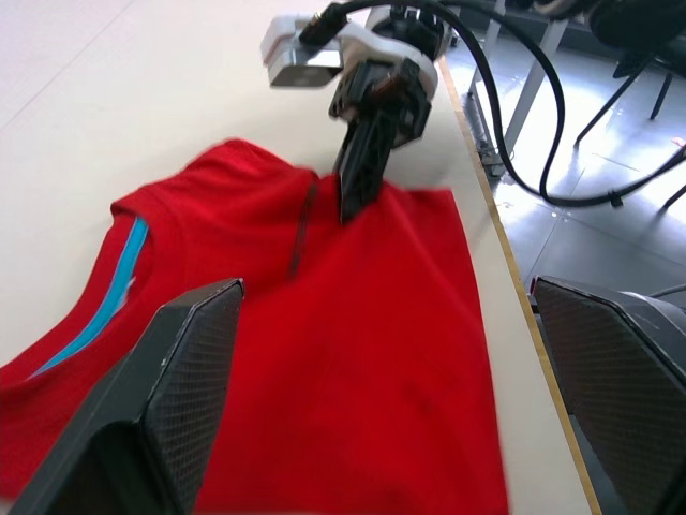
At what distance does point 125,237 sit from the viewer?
9.85 inches

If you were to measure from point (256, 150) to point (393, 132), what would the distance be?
10.6 centimetres

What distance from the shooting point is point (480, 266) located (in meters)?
0.258

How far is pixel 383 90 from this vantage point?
248 mm

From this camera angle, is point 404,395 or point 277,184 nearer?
point 404,395

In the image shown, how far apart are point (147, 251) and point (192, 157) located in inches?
4.09

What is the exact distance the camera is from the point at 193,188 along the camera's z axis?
281 mm

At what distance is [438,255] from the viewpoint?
26.0cm

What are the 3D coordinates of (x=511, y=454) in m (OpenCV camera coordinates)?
(0.075, 0.088, 0.185)

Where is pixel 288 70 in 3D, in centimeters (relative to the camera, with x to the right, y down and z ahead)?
(-3.3, -11.2, 25.5)

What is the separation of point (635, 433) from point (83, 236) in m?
0.282

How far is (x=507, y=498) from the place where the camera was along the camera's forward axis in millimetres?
171

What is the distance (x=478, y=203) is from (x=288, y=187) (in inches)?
5.26

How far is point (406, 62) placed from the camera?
0.249 m

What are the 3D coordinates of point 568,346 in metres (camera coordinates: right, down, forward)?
(0.047, 0.019, 0.087)

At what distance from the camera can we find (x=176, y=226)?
0.253m

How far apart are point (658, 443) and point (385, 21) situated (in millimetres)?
275

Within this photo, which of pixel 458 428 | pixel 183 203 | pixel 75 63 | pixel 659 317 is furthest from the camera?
pixel 75 63

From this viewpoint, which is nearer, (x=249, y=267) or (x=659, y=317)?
(x=659, y=317)

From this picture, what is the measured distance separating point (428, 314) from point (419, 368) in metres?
0.032

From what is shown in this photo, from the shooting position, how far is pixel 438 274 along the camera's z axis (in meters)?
0.246

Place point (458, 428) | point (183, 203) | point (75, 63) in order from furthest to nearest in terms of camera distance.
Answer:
point (75, 63)
point (183, 203)
point (458, 428)

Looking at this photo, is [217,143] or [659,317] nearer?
[659,317]
